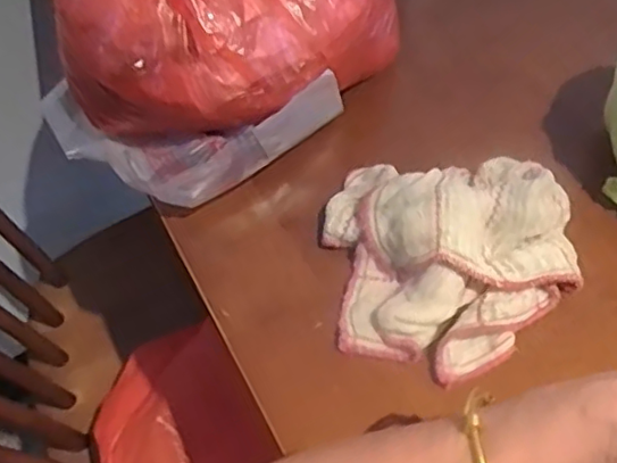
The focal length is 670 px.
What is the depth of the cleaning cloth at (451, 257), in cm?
40.1
